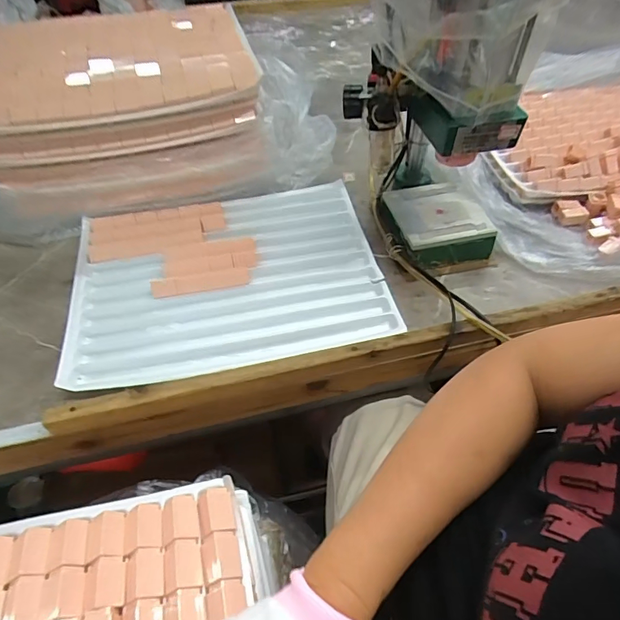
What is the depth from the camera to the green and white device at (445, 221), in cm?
61.5
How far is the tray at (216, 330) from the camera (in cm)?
58.4
